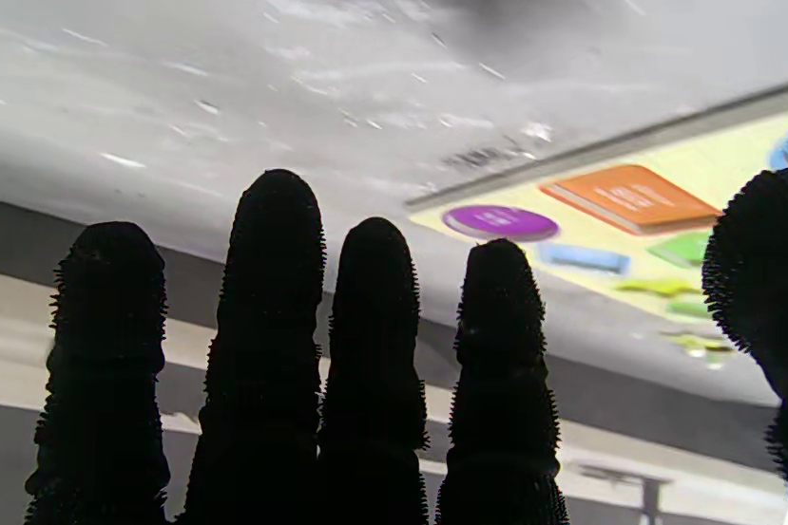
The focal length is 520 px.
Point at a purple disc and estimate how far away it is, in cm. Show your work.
Location: (486, 222)
Edges: (442, 218), (557, 227)
Span in pixels = sqrt((557 - 442)^2 + (227 - 218)^2) = 115 px
Actual span: about 4.9 cm
Distance = focal length * actual span / span in pixels = 520 * 4.9 / 115 = 22.2 cm
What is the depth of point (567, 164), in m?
0.17
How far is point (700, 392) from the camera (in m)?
0.84
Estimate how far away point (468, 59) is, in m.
0.13
